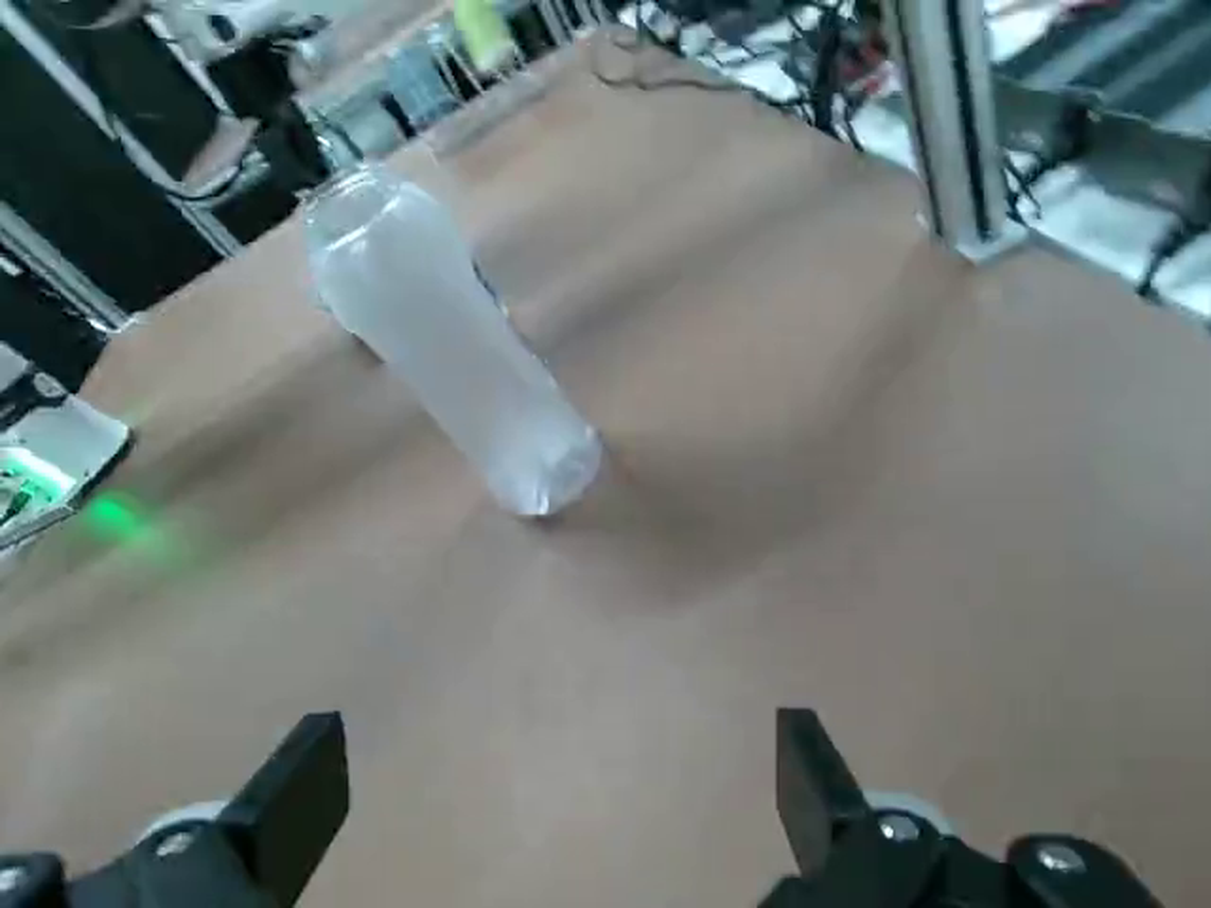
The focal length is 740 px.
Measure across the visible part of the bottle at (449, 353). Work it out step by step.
Actual span ≈ 24.2 cm
Edges: (333, 180), (555, 511)
Apparent span = √((555 - 333)² + (511 - 180)²) = 399 px
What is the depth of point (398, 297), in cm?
39.4
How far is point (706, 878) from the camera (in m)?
0.30
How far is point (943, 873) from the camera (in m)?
0.09
